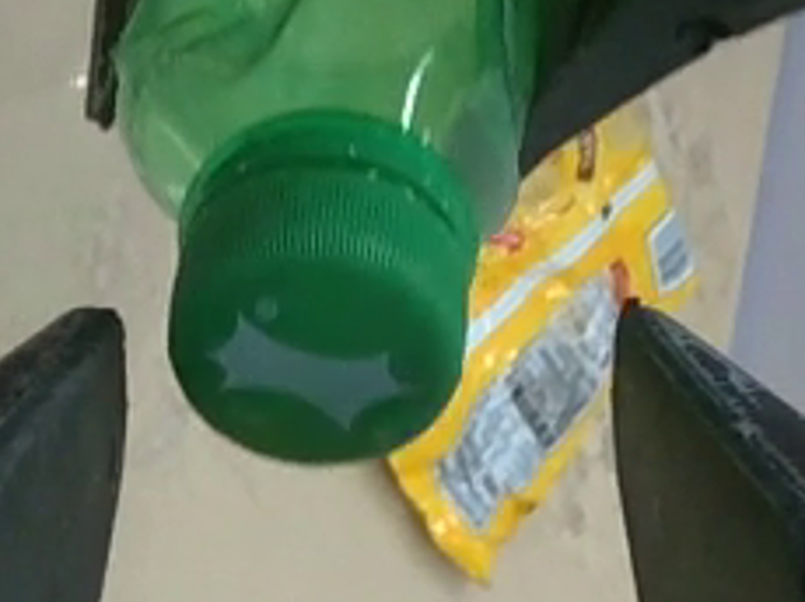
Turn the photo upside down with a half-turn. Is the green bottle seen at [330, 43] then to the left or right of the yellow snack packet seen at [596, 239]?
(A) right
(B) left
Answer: (A)
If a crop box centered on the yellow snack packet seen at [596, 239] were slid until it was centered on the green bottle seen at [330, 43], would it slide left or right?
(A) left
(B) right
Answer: (A)
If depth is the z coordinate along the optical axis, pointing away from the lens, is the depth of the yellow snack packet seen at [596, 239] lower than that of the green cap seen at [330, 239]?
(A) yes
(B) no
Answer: (B)
